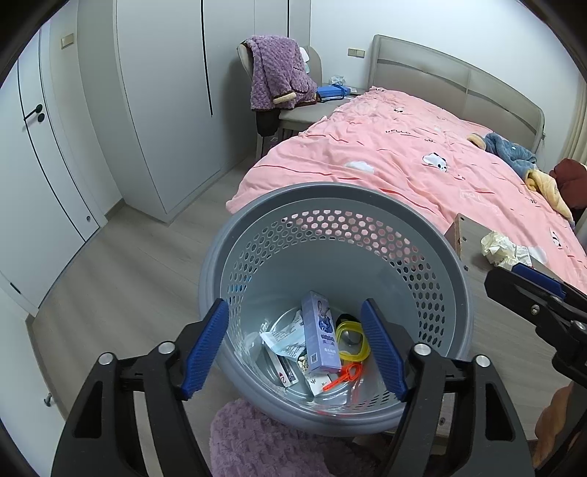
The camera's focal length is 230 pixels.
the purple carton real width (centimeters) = 5.1
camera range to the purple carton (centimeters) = 33.0
